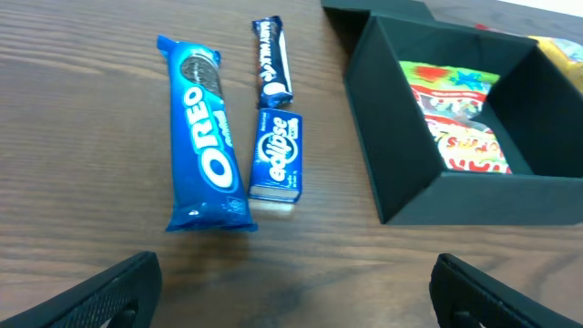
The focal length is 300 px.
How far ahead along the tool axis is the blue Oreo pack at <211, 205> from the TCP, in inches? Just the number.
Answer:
3.2
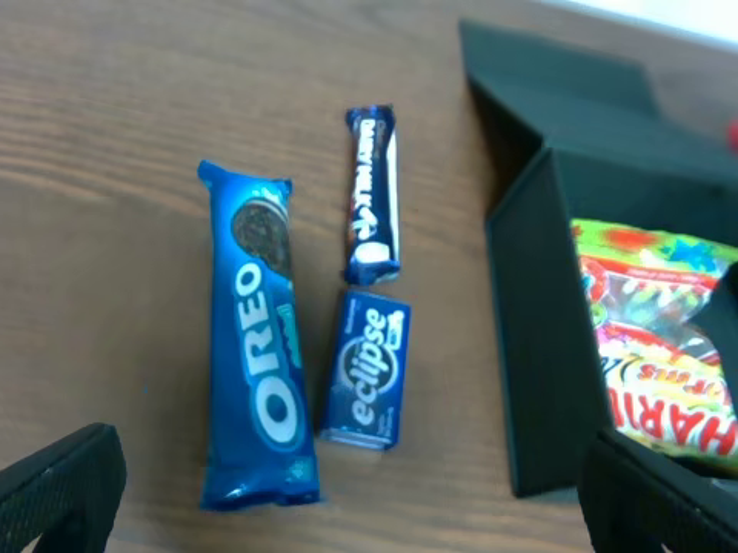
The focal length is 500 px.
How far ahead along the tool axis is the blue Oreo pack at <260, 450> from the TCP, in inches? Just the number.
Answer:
3.4
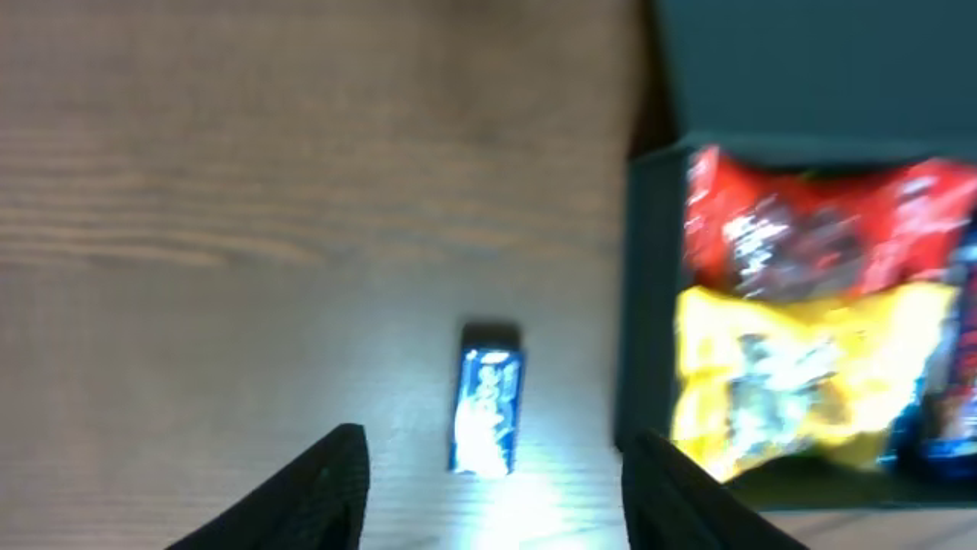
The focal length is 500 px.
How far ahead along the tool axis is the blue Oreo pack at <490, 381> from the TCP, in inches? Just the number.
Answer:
6.3
